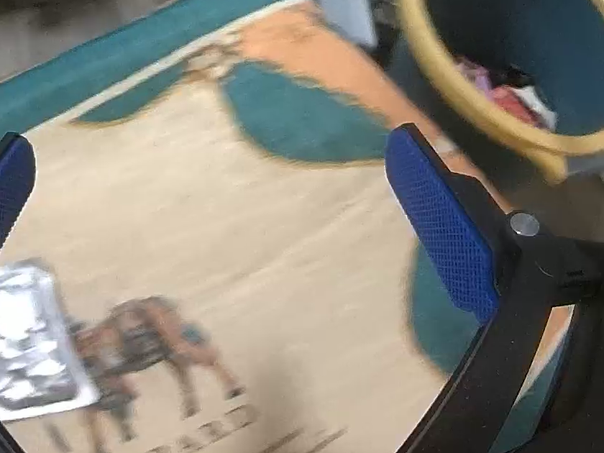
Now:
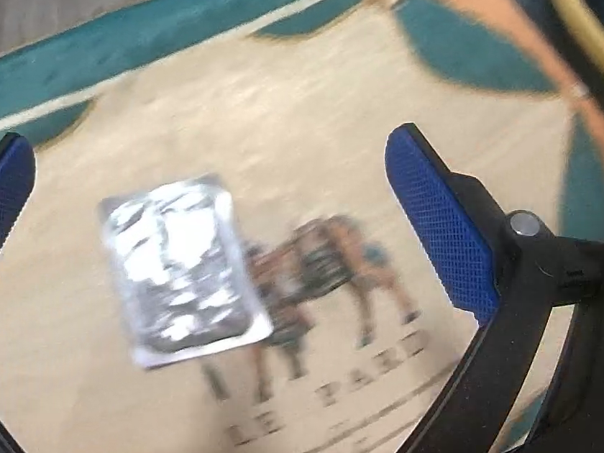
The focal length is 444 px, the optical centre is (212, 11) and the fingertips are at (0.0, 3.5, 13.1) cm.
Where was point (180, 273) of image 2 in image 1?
[10, 344]
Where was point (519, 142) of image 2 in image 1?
[363, 214]
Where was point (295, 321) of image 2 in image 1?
[120, 390]
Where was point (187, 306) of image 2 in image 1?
[20, 372]
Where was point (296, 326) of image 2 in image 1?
[121, 395]
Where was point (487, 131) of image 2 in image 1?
[323, 204]
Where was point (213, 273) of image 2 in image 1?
[39, 346]
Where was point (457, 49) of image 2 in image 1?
[287, 120]
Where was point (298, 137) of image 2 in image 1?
[116, 221]
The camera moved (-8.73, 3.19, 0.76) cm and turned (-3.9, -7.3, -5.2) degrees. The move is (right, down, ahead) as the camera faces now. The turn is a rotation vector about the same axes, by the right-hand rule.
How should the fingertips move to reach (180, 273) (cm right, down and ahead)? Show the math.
Same point in image 1: (10, 344)
Lens distortion: too large to triangulate
Depth by eye ≈ 19.2 cm
Right of the camera ≈ -1.6 cm
Down from the camera ≈ 13.0 cm
From the fingertips = (right, down, depth) - fingertips = (-1.6, 13.0, 19.2) - (0.0, 3.5, 13.1) = (-1.6, 9.5, 6.1) cm
Is that point where the fingertips would close? no
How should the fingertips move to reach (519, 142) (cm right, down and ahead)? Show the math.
Same point in image 1: (363, 214)
Lens distortion: too large to triangulate
Depth by eye ≈ 22.1 cm
Right of the camera ≈ 19.3 cm
Down from the camera ≈ 8.3 cm
From the fingertips = (right, down, depth) - fingertips = (19.3, 8.3, 22.1) - (0.0, 3.5, 13.1) = (19.3, 4.8, 9.0) cm
Is that point where the fingertips would close? no
